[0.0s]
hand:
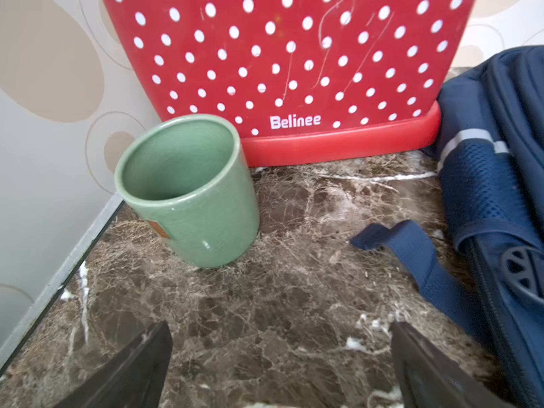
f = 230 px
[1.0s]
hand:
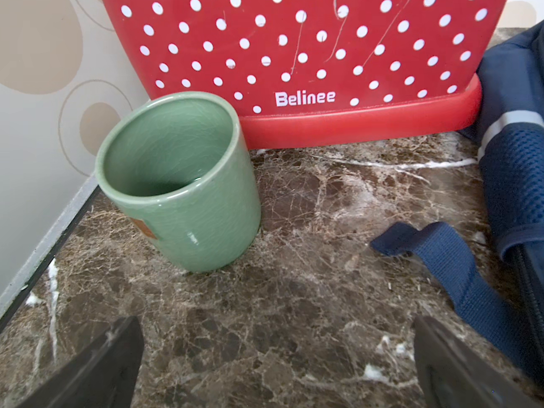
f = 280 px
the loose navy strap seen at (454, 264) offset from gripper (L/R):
right by 10.1 centimeters
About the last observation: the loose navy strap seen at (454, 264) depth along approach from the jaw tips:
5.7 centimeters
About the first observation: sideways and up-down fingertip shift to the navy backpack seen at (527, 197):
right by 16.8 centimeters, then up by 2.2 centimeters
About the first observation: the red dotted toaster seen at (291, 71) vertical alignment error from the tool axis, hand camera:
up by 9.3 centimeters
